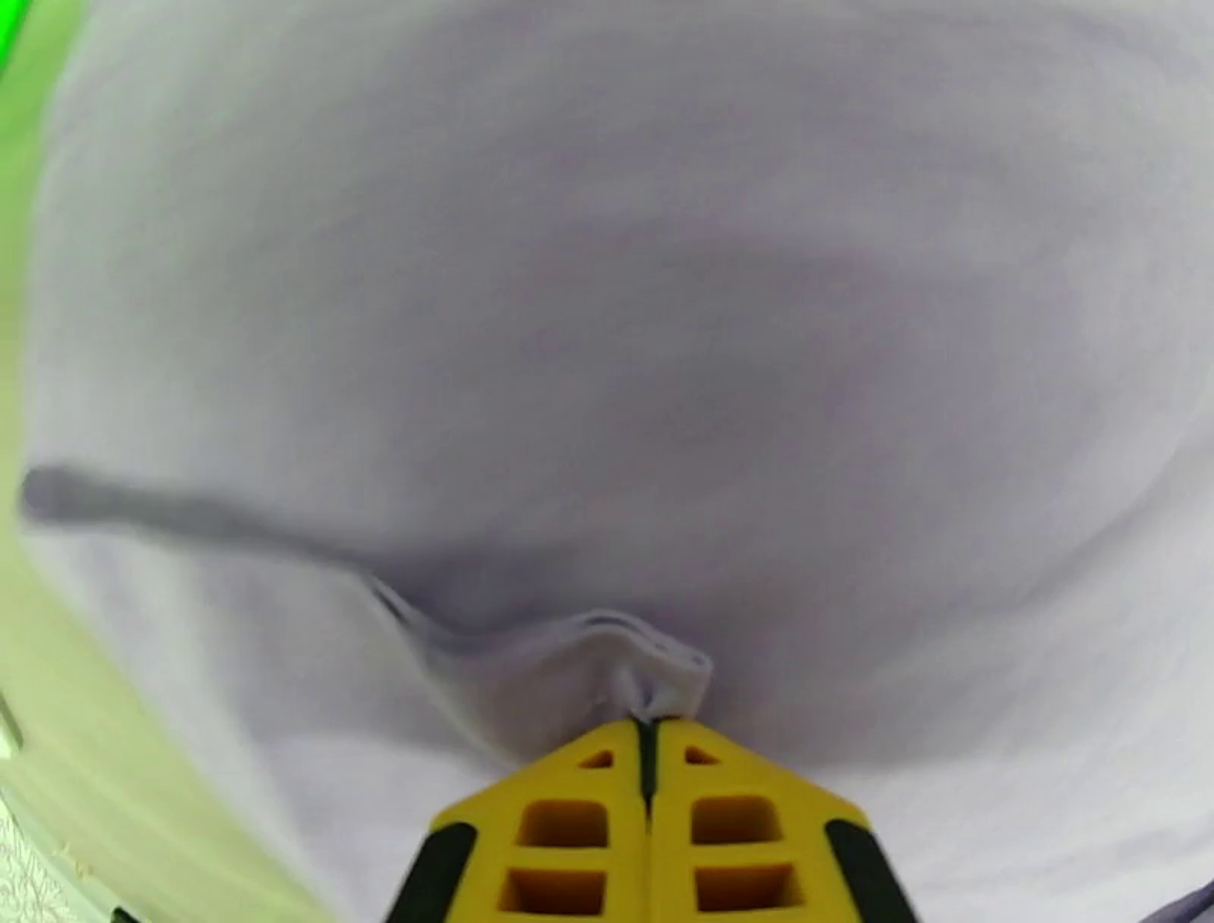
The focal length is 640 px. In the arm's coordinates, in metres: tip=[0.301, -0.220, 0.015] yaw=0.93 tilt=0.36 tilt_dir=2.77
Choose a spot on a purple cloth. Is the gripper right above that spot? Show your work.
Purple cloth: pixel (607, 670)
Where the gripper would land: (645, 732)
Offset right in the image ~ -0.005 m
Offset up in the image ~ 0.015 m
Image right, in the arm's axes = (cos(yaw), sin(yaw)) = (cos(0.93), sin(0.93)) = (0.598, 0.802)
Image up, in the arm's axes = (-sin(yaw), cos(yaw)) = (-0.802, 0.598)
Move = offset right * image right + offset up * image up = -0.005 * (0.598, 0.802) + 0.015 * (-0.802, 0.598) = (-0.015, 0.005) m
Target = tip + move = (0.301, -0.220) + (-0.015, 0.005) = (0.286, -0.215) m
Distance to move = sqrt((-0.015)**2 + 0.005**2) = 0.016 m
Lined up (within 0.02 m)? 0.016 < 0.02, so yes
